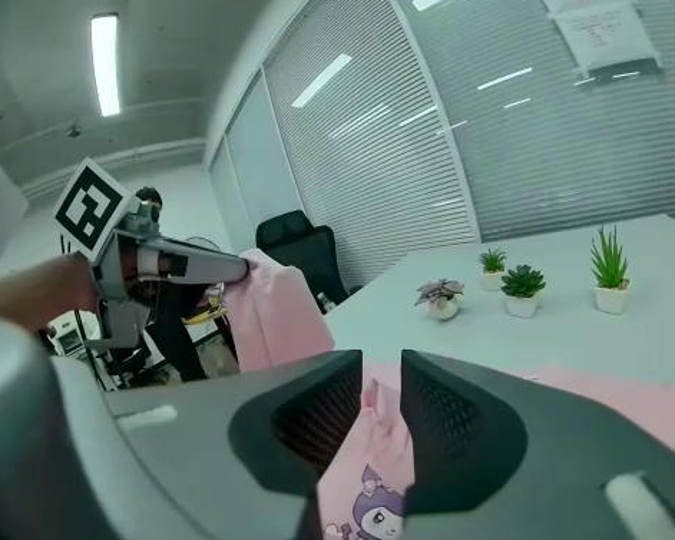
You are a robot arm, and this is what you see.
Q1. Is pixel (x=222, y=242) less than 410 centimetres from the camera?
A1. Yep.

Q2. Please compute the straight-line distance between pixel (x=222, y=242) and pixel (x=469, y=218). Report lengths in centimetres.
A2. Approximately 327.7 centimetres.

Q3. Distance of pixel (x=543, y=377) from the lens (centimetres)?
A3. Approximately 17.3 centimetres.

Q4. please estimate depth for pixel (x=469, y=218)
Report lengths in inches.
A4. Approximately 29.3 inches.

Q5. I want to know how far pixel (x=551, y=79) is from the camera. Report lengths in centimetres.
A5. Approximately 31.9 centimetres.

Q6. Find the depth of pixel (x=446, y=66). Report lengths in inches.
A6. Approximately 21.4 inches.

